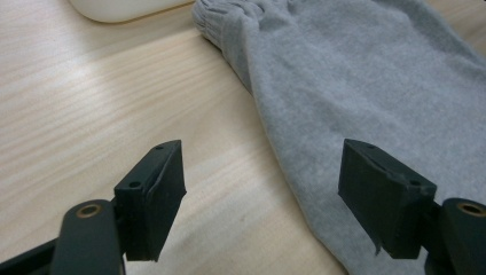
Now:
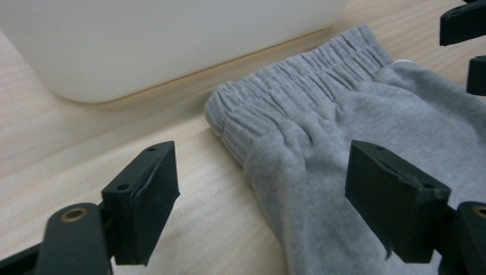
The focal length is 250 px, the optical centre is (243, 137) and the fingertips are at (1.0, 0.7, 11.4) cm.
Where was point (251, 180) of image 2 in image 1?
[228, 53]
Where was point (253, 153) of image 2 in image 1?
[226, 26]
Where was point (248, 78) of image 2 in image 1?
out of view
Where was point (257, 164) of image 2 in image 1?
[227, 33]
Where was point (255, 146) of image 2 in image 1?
[226, 20]
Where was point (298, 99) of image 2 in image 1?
out of view
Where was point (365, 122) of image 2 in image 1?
[311, 8]
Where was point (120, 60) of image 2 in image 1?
out of view
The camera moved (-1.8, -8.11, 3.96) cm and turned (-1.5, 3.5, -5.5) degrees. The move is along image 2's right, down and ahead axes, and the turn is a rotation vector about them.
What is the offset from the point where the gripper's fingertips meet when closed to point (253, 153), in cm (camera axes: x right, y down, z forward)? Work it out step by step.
In image 1: (226, 26)
Lens distortion: small
Corrected for the turn = (226, 26) rotated by (1.5, -3.5, 5.5) degrees = (222, 16)
Shift in y = 16 - 153 = -137 px
Pixels from centre = 16 - 137 = -121 px
Depth = (focal length * move down - pixels from centre * move ahead) / shift = (250 * (-8.11) - (-121) * 3.96) / (-137) = (-2027.5 - (-479.16)) / (-137) = -1548.34 / (-137) = 11.3 cm
Right of the camera = (x - centre x) * depth / focal length = (253 - 243) * 11.3 / 250 = 0.5 cm
Down from the camera = (y - centre y) * depth / focal length = (153 - 137) * 11.3 / 250 = 0.7 cm
From the fingertips = (right, down, depth) - fingertips = (0.5, 0.7, 11.3) - (1.0, 0.7, 11.4) = (-0.5, 0.0, -0.1) cm
Would closing now pinch that exact spot? yes
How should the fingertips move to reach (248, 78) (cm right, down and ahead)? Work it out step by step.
In image 1: out of view, so can't triangulate
Depth by eye ≈ 14.5 cm
Right of the camera = (x - centre x) * depth / focal length = (248 - 243) * 14.5 / 250 = 0.3 cm
Down from the camera = (y - centre y) * depth / focal length = (78 - 137) * 14.5 / 250 = -3.4 cm
From the fingertips = (right, down, depth) - fingertips = (0.3, -3.4, 14.5) - (1.0, 0.7, 11.4) = (-0.7, -4.1, 3.1) cm
Would closing now pinch that exact spot? no
